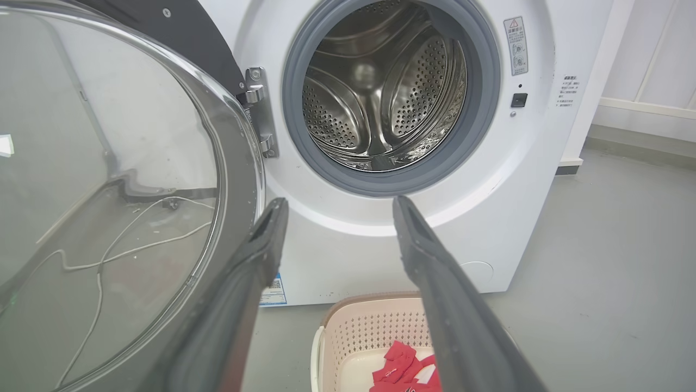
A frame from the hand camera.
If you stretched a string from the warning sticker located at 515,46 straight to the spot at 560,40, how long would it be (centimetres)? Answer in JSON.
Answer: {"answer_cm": 5.7}
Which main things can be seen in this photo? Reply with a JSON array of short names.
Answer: ["washing machine", "open round door", "metal drum", "laundry basket", "red cloth", "gripper fingers", "floor"]
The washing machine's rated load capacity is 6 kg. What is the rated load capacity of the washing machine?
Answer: The washing machine's rated load capacity is 6 kg.
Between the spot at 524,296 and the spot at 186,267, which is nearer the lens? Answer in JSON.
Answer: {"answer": "spot at 186,267"}
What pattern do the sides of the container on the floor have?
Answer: Its sides are covered in rows of small holes.
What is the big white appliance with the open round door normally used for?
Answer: It is normally used for washing clothes.
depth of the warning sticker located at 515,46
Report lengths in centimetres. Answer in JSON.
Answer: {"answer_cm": 38.4}
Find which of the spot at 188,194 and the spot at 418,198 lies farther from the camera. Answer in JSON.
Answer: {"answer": "spot at 418,198"}
